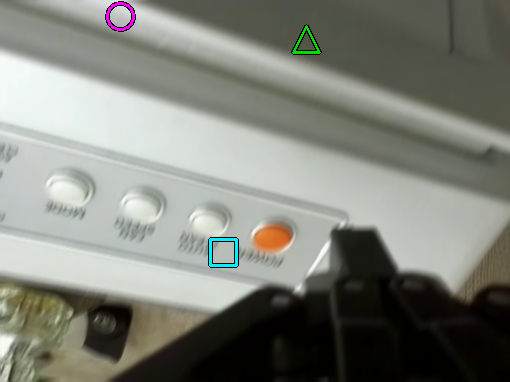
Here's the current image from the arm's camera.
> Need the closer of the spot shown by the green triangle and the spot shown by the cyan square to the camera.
the spot shown by the green triangle
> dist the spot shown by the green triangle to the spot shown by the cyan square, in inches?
3.5 in
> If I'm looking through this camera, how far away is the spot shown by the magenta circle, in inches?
6.2 in
